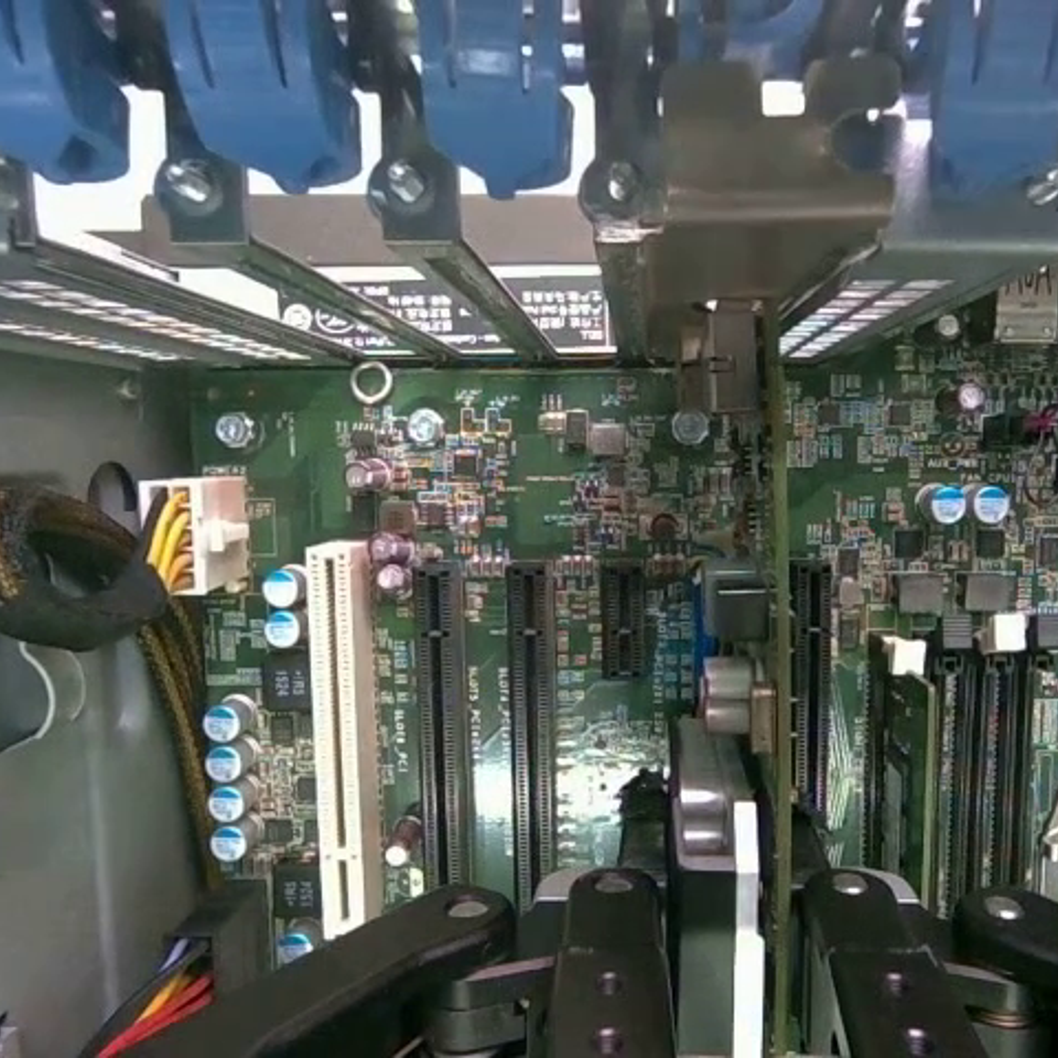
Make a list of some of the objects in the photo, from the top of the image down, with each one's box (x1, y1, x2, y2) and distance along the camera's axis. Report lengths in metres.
- blue plastic clip: [165, 0, 361, 192]; 0.068 m
- blue plastic clip: [419, 0, 573, 198]; 0.069 m
- white power connector: [139, 476, 249, 595]; 0.174 m
- blue silver capacitor: [963, 485, 1012, 527]; 0.187 m
- blue silver capacitor: [917, 485, 968, 527]; 0.188 m
- white expansion slot: [304, 542, 384, 939]; 0.182 m
- black expansion slot: [600, 560, 648, 679]; 0.189 m
- black expansion slot: [789, 560, 833, 820]; 0.188 m
- black expansion slot: [507, 562, 555, 910]; 0.191 m
- black expansion slot: [414, 562, 474, 888]; 0.192 m
- black expansion slot: [937, 650, 992, 915]; 0.197 m
- black expansion slot: [985, 655, 1034, 886]; 0.196 m
- red wire: [97, 976, 212, 1058]; 0.176 m

